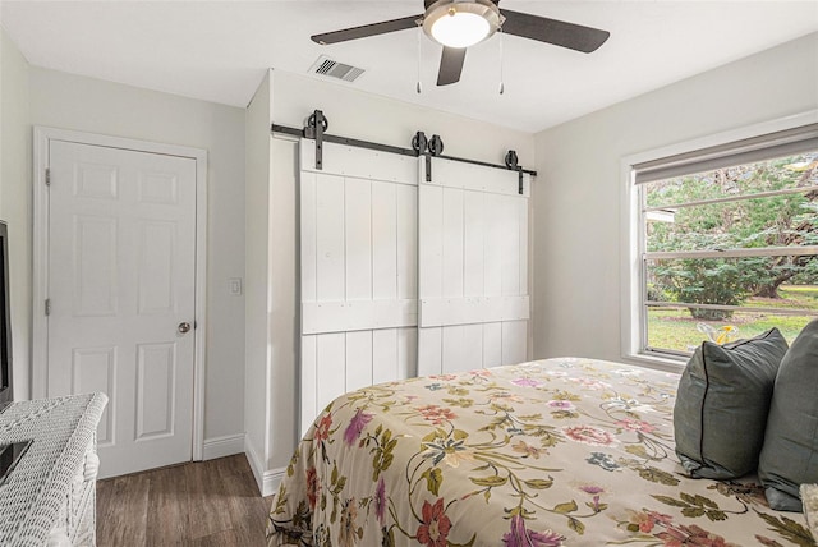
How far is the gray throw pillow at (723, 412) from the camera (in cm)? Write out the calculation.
Endpoints: (774, 327), (735, 479)
Real size ≈ 36.6 cm
Size in the image = √((774 − 735)² + (479 − 327)²) = 157 px
Focal length ≈ 420 px
Distance = focal length × real size ÷ size in the image = 420 × 36.6 ÷ 157 = 97.9 cm
